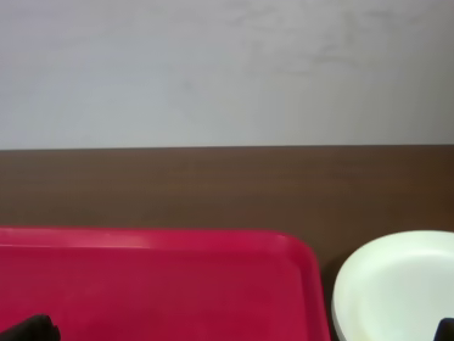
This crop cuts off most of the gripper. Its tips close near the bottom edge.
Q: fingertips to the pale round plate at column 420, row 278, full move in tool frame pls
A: 15.2 cm right, 13.7 cm down, 20.7 cm forward
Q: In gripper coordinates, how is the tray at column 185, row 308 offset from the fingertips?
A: 4.8 cm left, 15.2 cm down, 18.4 cm forward
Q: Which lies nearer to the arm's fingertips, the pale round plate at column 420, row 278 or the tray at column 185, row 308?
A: tray
